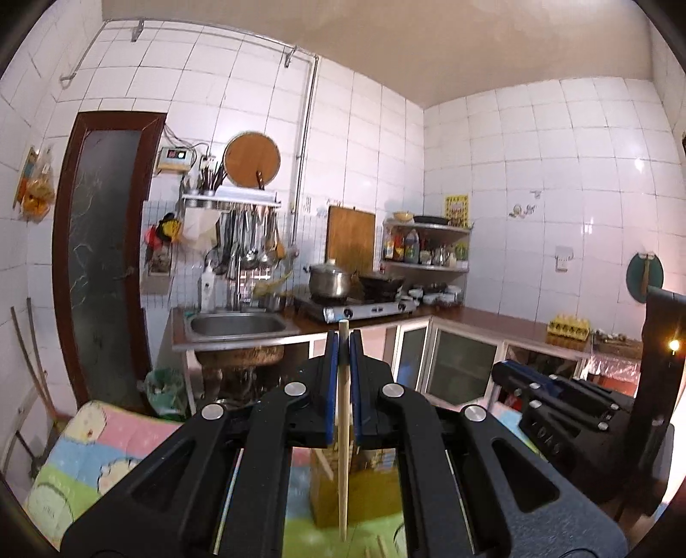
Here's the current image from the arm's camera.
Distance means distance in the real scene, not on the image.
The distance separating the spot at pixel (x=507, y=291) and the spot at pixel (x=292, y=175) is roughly 1.78 m.
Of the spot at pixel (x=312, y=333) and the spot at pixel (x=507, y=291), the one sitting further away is the spot at pixel (x=507, y=291).
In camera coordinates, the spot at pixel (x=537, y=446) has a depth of 0.08 m.
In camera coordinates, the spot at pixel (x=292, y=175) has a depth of 1.63 m.
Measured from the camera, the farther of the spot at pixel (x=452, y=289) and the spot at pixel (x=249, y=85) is the spot at pixel (x=452, y=289).
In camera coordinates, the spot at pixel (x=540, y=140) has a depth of 1.44 m.
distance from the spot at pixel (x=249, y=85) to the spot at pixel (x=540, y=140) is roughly 2.16 m
